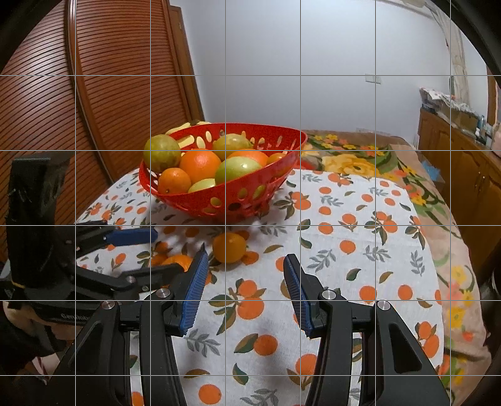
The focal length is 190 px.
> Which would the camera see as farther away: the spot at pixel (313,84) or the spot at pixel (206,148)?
spot at pixel (313,84)
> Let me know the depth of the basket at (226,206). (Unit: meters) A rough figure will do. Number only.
0.20
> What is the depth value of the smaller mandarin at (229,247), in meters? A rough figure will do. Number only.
0.20
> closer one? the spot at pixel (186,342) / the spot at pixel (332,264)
spot at pixel (186,342)
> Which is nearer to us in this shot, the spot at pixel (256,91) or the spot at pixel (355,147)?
spot at pixel (355,147)
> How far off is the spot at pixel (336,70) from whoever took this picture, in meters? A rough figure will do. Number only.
1.38
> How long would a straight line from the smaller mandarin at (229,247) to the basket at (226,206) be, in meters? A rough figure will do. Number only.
0.04
